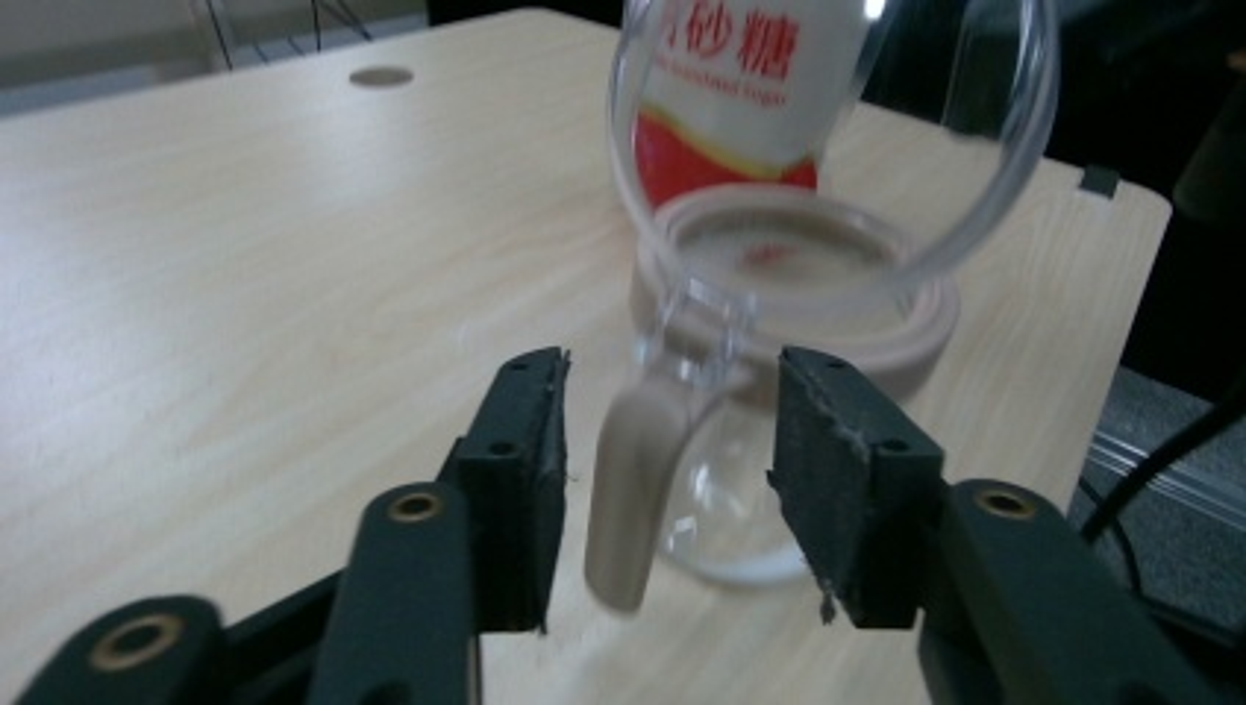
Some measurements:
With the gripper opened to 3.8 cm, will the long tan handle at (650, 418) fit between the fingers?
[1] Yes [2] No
1
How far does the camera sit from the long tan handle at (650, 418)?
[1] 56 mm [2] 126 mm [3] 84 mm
2
